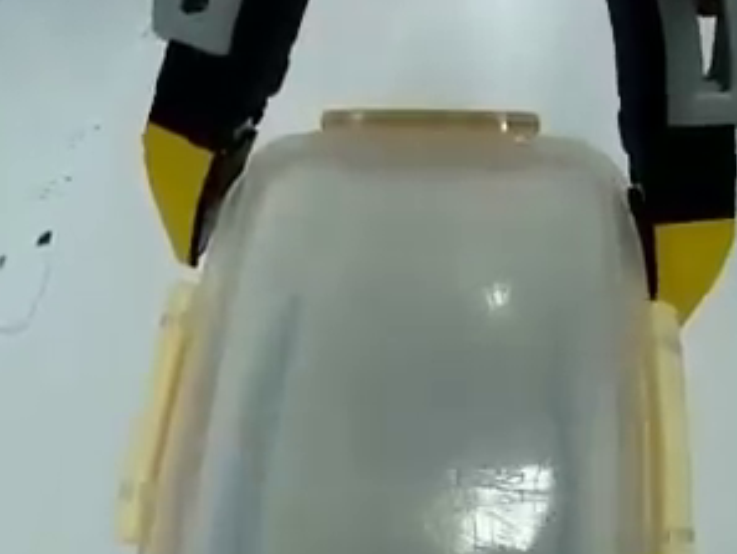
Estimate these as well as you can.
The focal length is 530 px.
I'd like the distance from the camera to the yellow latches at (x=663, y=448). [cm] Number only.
9.2
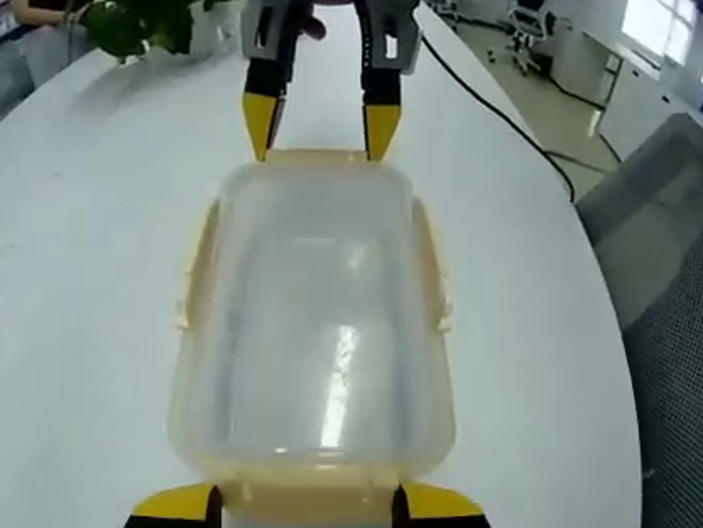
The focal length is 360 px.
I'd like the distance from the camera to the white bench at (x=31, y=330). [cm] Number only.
21.0
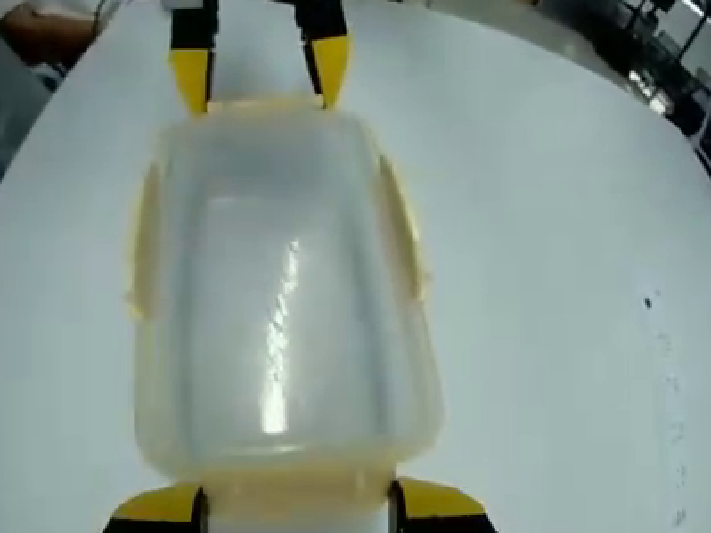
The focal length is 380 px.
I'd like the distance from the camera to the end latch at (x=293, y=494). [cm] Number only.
10.9
